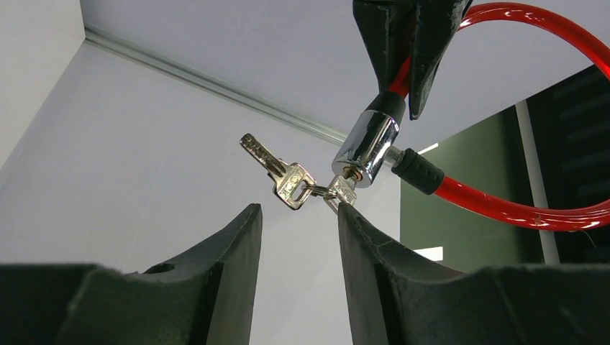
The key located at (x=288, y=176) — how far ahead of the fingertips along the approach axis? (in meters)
0.011
